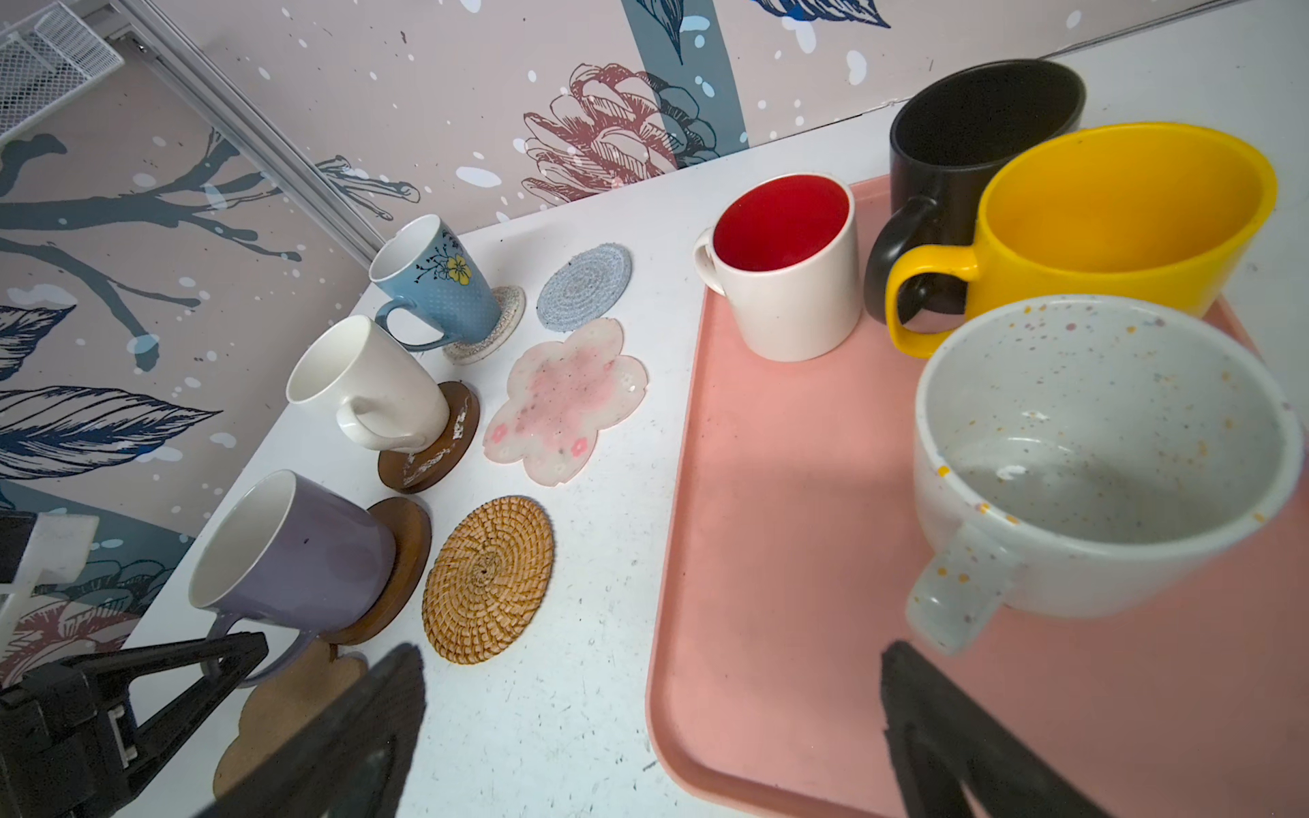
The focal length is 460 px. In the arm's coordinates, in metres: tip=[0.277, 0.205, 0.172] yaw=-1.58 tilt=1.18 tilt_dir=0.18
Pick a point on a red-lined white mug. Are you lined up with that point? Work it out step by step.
Red-lined white mug: at (765, 236)
Going straight down, the gripper lands at: (796, 733)
Offset right in the picture ≈ 0.043 m (measured in the arm's xy plane; from this camera angle, the point appears left of the landing spot)
Offset up in the picture ≈ 0.254 m
Picture right, in the arm's axes = (cos(yaw), sin(yaw)) = (cos(-1.58), sin(-1.58)) = (-0.009, -1.000)
Picture up, in the arm's axes = (-sin(yaw), cos(yaw)) = (1.000, -0.009)
Move = offset right × picture right + offset up × picture up = 0.043 × (-0.009, -1.000) + 0.254 × (1.000, -0.009) = (0.254, -0.045) m
Goal = tip + move = (0.277, 0.205) + (0.254, -0.045) = (0.531, 0.160) m
Distance to move = √(0.254² + (-0.045)²) = 0.258 m
Lined up (within 0.02 m)? 0.258 ≥ 0.02, so no
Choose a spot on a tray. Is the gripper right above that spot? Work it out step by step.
Tray: at (1156, 700)
Going straight down, the gripper lands at: (796, 733)
Offset right in the picture ≈ 0.132 m
Offset up in the picture ≈ 0.004 m
Picture right, in the arm's axes = (cos(yaw), sin(yaw)) = (cos(-1.58), sin(-1.58)) = (-0.009, -1.000)
Picture up, in the arm's axes = (-sin(yaw), cos(yaw)) = (1.000, -0.009)
Move = offset right × picture right + offset up × picture up = 0.132 × (-0.009, -1.000) + 0.004 × (1.000, -0.009) = (0.003, -0.132) m
Goal = tip + move = (0.277, 0.205) + (0.003, -0.132) = (0.280, 0.073) m
Distance to move = √(0.003² + (-0.132)²) = 0.132 m
Lined up (within 0.02 m)? 0.132 ≥ 0.02, so no
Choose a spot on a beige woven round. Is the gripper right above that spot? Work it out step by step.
Beige woven round: at (488, 577)
Going straight down, the gripper lands at: (796, 733)
Offset right in the picture ≈ -0.192 m
Offset up in the picture ≈ 0.092 m
Picture right, in the arm's axes = (cos(yaw), sin(yaw)) = (cos(-1.58), sin(-1.58)) = (-0.009, -1.000)
Picture up, in the arm's axes = (-sin(yaw), cos(yaw)) = (1.000, -0.009)
Move = offset right × picture right + offset up × picture up = -0.192 × (-0.009, -1.000) + 0.092 × (1.000, -0.009) = (0.094, 0.191) m
Goal = tip + move = (0.277, 0.205) + (0.094, 0.191) = (0.371, 0.396) m
Distance to move = √(0.094² + 0.191²) = 0.213 m
Lined up (within 0.02 m)? 0.213 ≥ 0.02, so no
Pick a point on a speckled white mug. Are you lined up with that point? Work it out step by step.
Speckled white mug: at (1111, 447)
Going straight down, the gripper lands at: (796, 733)
Offset right in the picture ≈ 0.155 m
Offset up in the picture ≈ 0.087 m
Picture right, in the arm's axes = (cos(yaw), sin(yaw)) = (cos(-1.58), sin(-1.58)) = (-0.009, -1.000)
Picture up, in the arm's axes = (-sin(yaw), cos(yaw)) = (1.000, -0.009)
Move = offset right × picture right + offset up × picture up = 0.155 × (-0.009, -1.000) + 0.087 × (1.000, -0.009) = (0.086, -0.156) m
Goal = tip + move = (0.277, 0.205) + (0.086, -0.156) = (0.363, 0.049) m
Distance to move = √(0.086² + (-0.156)²) = 0.178 m
Lined up (within 0.02 m)? 0.178 ≥ 0.02, so no
